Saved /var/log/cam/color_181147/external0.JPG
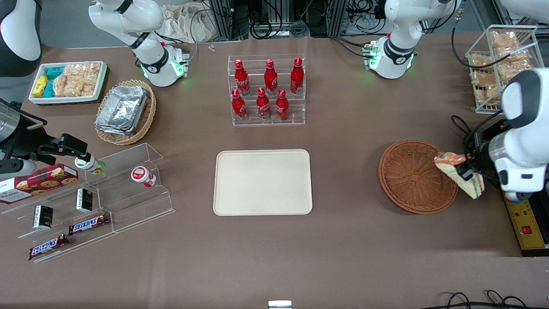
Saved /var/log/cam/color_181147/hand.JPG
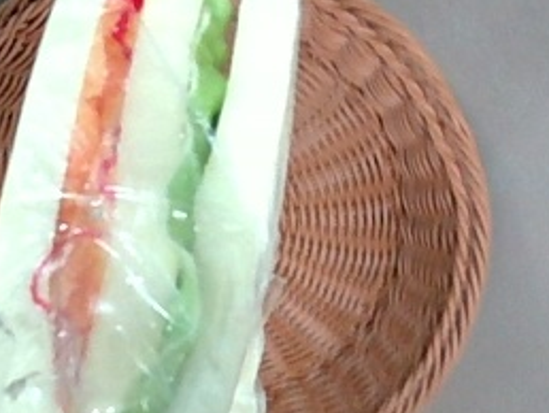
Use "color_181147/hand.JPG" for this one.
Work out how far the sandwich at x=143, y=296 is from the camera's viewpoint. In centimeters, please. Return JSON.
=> {"answer_cm": 12.7}
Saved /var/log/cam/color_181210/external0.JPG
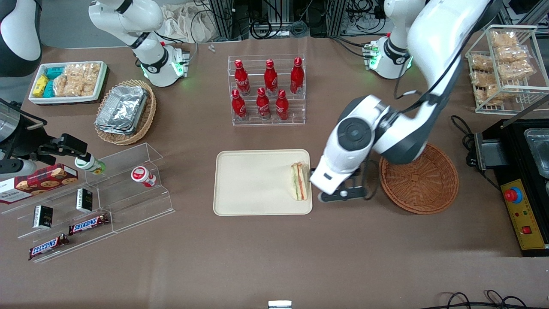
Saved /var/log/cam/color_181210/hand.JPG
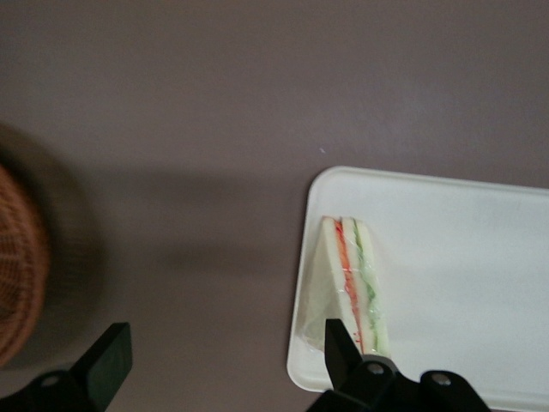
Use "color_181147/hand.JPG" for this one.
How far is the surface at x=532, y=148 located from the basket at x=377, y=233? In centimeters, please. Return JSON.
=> {"answer_cm": 9.3}
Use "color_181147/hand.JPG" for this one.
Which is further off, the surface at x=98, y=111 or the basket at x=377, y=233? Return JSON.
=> {"answer": "basket at x=377, y=233"}
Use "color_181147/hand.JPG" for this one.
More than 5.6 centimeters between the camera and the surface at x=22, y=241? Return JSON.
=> {"answer": true}
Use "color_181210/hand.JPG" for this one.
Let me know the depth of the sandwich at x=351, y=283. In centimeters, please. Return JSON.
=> {"answer_cm": 31.8}
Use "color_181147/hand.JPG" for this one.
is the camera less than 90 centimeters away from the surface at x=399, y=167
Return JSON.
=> {"answer": true}
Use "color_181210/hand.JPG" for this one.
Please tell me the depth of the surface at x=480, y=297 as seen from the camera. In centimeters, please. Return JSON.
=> {"answer_cm": 38.1}
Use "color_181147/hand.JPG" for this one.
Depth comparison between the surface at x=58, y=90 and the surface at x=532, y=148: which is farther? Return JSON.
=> {"answer": "surface at x=532, y=148"}
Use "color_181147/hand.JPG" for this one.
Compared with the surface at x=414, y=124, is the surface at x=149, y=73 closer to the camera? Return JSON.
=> {"answer": true}
